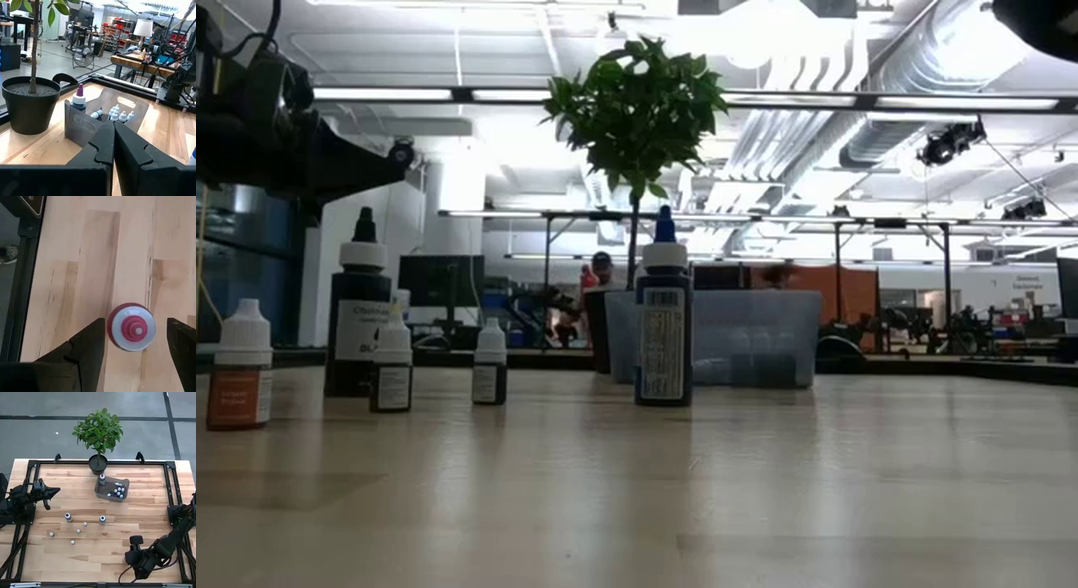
The red-capped bottle at 131,326 is located 0.008 m from the end effector's fingertips.
